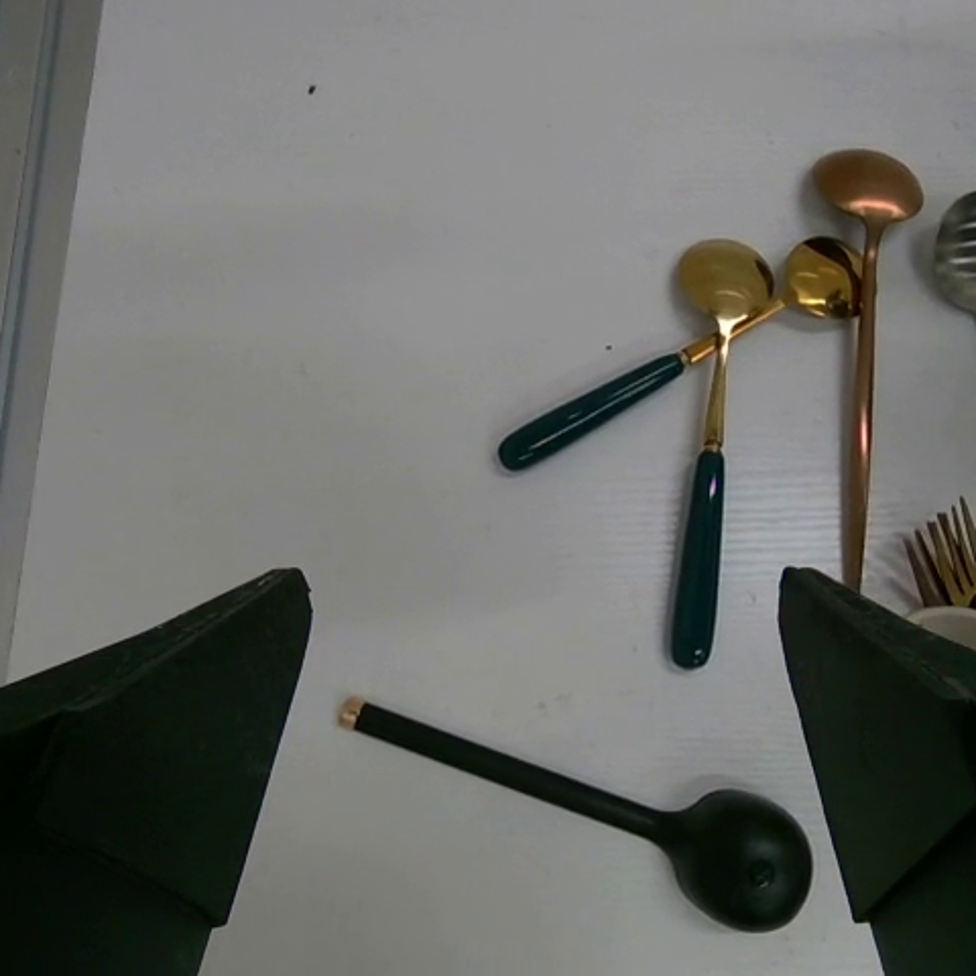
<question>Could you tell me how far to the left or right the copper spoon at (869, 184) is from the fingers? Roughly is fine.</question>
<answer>14 cm to the right</answer>
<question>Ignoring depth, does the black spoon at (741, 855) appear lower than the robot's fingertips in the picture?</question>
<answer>Yes</answer>
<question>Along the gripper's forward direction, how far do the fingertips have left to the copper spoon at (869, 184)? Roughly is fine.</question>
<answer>Around 24 cm</answer>
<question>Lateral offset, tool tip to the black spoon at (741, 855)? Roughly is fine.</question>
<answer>6 cm to the right</answer>
